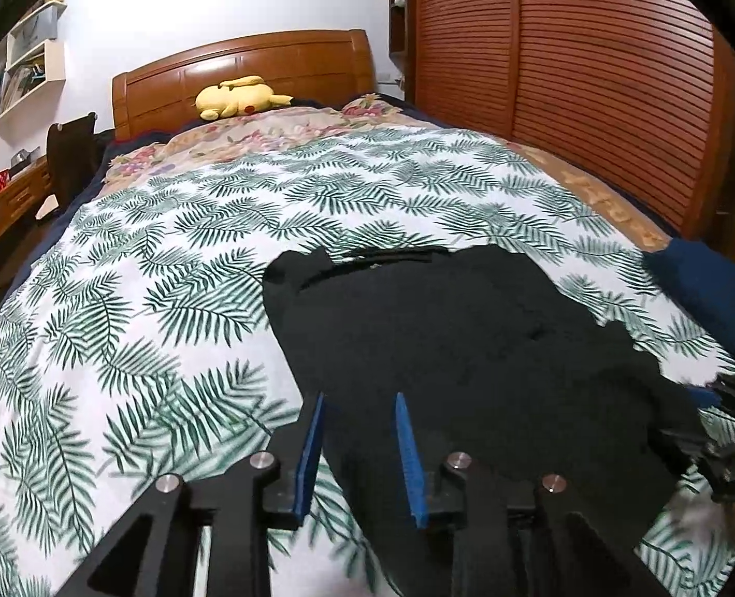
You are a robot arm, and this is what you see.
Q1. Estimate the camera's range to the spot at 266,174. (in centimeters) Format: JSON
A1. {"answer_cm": 66.0}

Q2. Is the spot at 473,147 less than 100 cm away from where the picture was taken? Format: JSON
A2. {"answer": true}

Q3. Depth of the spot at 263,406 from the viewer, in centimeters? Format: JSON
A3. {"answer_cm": 22.2}

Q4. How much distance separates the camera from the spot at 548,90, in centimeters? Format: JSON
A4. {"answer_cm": 68.6}

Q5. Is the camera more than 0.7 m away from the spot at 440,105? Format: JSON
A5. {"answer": true}

